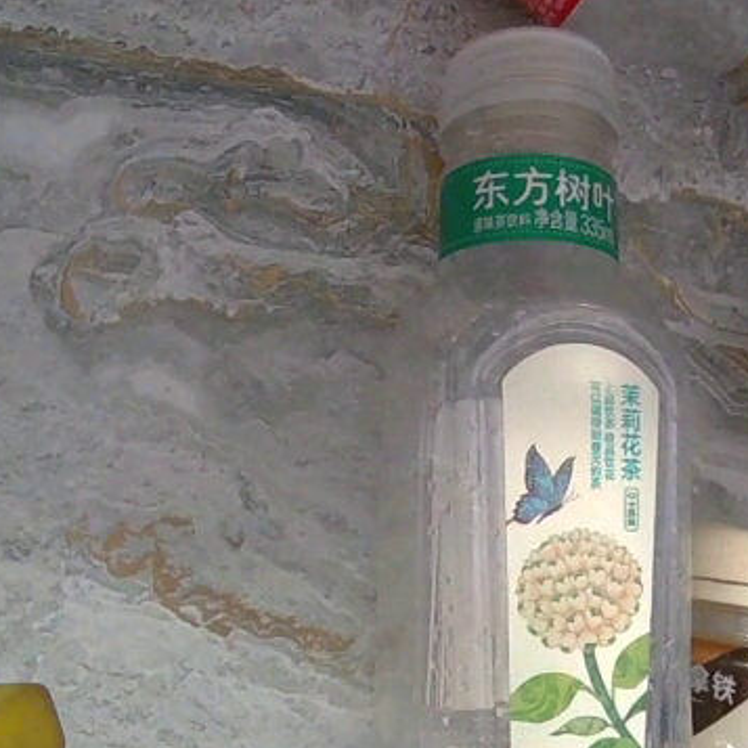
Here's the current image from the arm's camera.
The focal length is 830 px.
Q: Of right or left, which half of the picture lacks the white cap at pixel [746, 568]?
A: left
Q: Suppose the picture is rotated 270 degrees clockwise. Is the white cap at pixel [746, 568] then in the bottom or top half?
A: top
